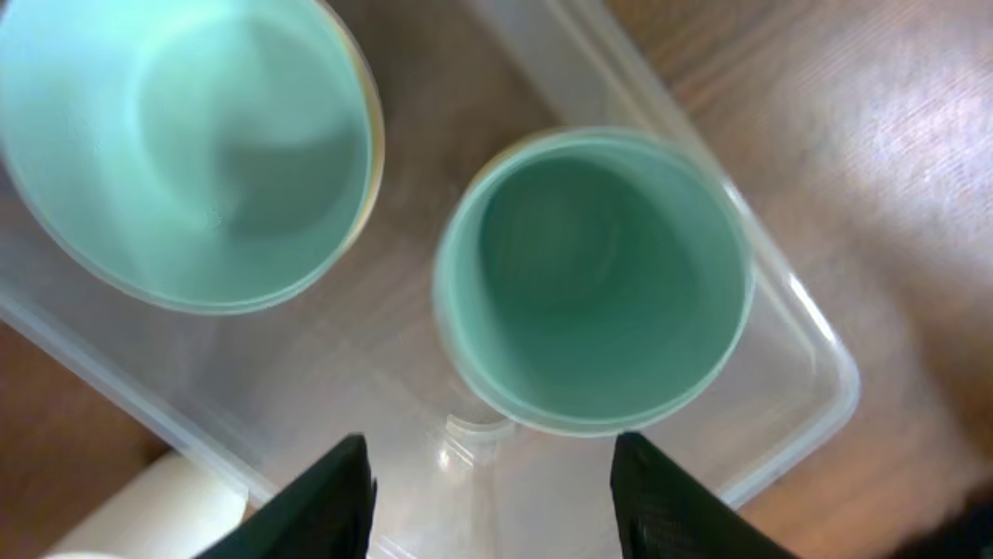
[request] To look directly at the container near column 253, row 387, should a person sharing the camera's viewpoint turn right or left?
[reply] left
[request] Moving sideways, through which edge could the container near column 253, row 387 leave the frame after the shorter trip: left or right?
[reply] left
